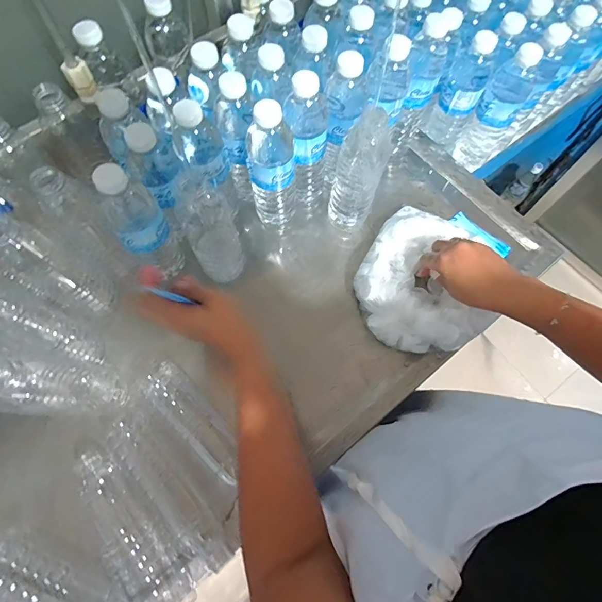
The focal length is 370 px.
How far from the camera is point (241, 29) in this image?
0.468m

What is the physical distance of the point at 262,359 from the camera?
394 millimetres

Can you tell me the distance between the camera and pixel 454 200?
24.55 inches

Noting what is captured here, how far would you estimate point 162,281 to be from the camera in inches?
21.56

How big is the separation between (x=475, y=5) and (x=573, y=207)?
4.970 feet

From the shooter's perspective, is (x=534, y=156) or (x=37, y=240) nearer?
(x=37, y=240)

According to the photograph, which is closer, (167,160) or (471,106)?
(167,160)

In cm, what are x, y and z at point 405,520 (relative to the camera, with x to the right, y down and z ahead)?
(6.5, 13.7, 23.3)

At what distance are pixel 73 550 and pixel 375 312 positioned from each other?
46.8cm

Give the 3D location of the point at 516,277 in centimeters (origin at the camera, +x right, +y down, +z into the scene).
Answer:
(24.4, -2.7, 42.3)

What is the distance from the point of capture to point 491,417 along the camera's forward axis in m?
0.316

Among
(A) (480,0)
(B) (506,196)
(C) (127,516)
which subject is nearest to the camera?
(C) (127,516)

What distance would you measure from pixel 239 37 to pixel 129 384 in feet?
1.560

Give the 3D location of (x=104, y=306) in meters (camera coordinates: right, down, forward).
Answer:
(-0.284, 0.009, 0.540)

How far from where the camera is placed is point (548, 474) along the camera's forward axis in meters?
0.206

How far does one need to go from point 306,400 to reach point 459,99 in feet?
1.670

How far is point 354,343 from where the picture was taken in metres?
0.534

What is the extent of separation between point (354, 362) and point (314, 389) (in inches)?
2.78

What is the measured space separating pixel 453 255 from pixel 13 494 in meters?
0.612

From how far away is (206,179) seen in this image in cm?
47.5

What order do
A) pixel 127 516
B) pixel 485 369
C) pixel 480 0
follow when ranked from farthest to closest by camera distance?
pixel 485 369 → pixel 480 0 → pixel 127 516

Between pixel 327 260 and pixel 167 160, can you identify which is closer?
pixel 167 160

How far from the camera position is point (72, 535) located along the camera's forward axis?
1.469 ft
